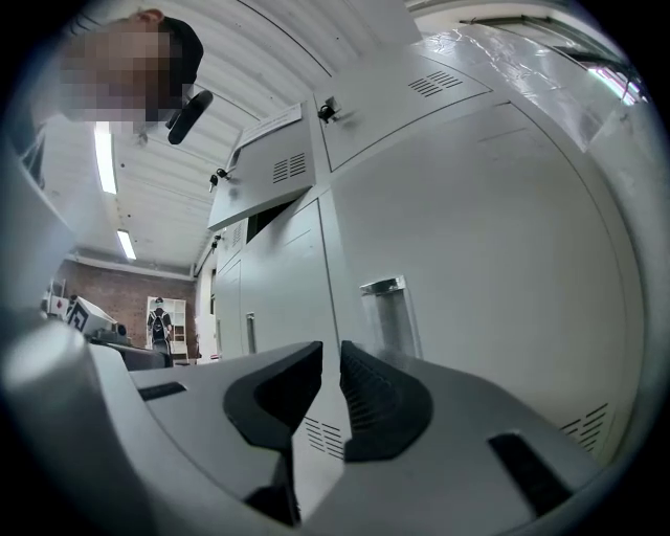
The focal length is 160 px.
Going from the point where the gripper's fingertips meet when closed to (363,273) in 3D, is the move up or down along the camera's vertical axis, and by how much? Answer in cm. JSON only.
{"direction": "up", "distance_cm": 4.2}

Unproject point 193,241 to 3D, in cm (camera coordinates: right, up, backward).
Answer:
(-295.9, 46.5, -263.0)

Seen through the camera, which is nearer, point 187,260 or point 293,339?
point 293,339

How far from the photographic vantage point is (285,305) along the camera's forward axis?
0.778ft

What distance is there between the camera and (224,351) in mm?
408

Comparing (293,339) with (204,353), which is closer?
(293,339)

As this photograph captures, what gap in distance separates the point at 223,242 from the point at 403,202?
662mm

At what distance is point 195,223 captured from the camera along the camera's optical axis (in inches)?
85.98

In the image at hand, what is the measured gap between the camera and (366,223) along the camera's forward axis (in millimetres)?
171

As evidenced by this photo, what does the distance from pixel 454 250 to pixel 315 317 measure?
0.169 meters

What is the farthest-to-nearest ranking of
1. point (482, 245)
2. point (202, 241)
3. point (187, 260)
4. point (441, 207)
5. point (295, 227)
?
point (187, 260)
point (202, 241)
point (295, 227)
point (441, 207)
point (482, 245)

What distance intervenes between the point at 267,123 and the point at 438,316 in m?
0.618

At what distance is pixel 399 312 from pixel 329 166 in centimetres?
22.9

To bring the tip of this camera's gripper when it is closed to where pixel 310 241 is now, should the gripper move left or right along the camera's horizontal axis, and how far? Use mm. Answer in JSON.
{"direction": "left", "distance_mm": 28}

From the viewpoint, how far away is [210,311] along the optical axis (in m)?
3.125

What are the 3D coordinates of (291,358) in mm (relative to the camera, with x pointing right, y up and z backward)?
(-22, -49, -73)

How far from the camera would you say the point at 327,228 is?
0.206 meters

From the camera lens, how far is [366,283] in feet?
0.523

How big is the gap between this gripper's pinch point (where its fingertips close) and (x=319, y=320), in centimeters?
8.6

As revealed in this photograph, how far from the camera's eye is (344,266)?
0.180 meters

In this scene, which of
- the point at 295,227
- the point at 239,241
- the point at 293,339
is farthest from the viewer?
the point at 239,241

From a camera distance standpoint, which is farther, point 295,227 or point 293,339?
point 295,227

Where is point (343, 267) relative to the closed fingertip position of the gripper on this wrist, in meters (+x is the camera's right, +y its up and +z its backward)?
(0.017, 0.049, -0.074)

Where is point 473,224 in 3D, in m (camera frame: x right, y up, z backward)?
(0.116, 0.033, -0.105)

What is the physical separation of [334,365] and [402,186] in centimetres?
21.4

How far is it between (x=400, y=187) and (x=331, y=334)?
181 mm

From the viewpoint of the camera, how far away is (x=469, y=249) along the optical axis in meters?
0.106
